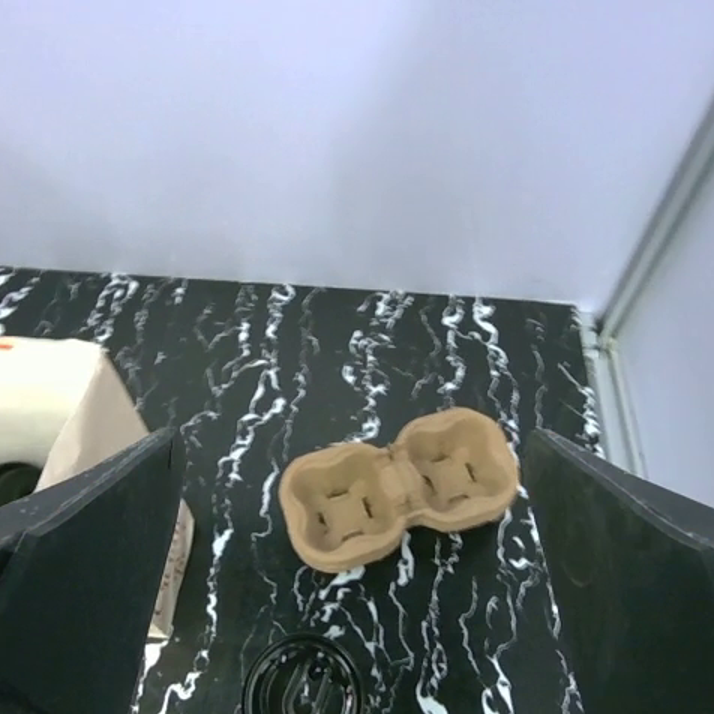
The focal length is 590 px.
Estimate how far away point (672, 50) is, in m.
0.495
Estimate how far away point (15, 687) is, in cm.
7.6
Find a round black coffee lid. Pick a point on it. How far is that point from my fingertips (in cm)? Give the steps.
Where the fingertips would meet: pixel (352, 443), depth ≈ 14.9 cm
Round black coffee lid: pixel (302, 678), depth ≈ 43.6 cm
Ahead = object depth − fingertip depth = 43.6 − 14.9 = 28.7 cm
Right of the fingertips ≈ -4.1 cm
Down from the fingertips ≈ 21.4 cm
Total distance = √(ahead² + right² + down²) = √(28.7² + (-4.1)² + 21.4²) = 36.0 cm
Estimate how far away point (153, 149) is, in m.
0.616
